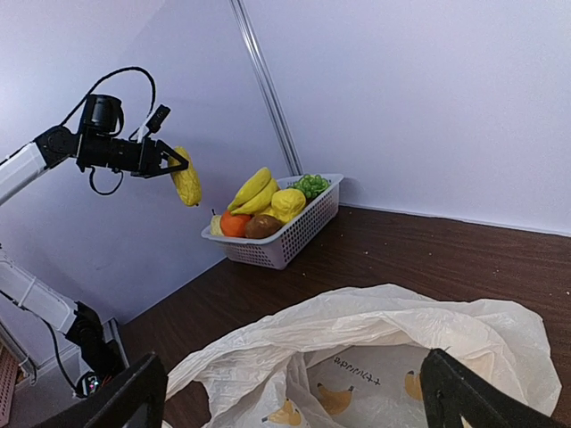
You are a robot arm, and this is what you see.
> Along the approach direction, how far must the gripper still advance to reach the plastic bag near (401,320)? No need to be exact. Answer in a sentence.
The fingertips would draw level with the plastic bag near (401,320) after a forward move of 13 centimetres.
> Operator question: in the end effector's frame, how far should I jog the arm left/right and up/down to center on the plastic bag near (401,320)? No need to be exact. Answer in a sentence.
Aligning the claw with the plastic bag near (401,320) in the tool frame takes 10 centimetres to the right and 11 centimetres down.
